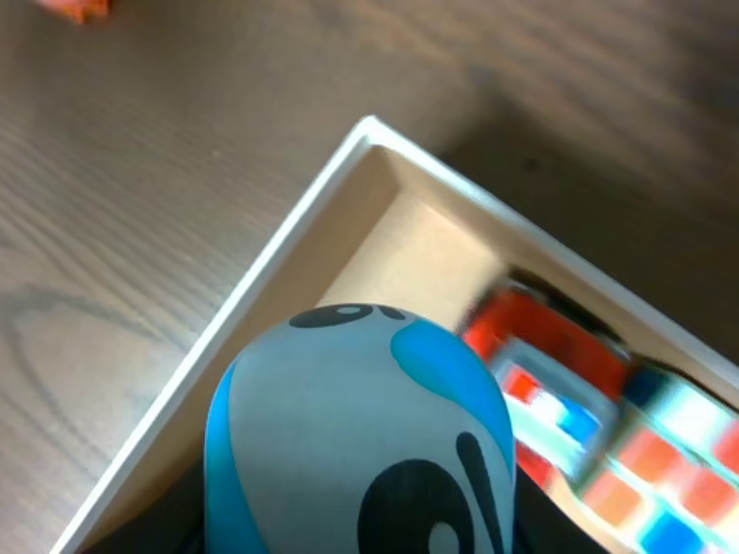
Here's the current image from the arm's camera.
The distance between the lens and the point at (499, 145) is 0.234m.
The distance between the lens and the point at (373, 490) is 0.061m.
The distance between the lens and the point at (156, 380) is 0.259m.
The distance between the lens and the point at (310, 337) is 0.076m.
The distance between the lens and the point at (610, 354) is 0.183m.
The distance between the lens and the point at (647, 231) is 0.224m.
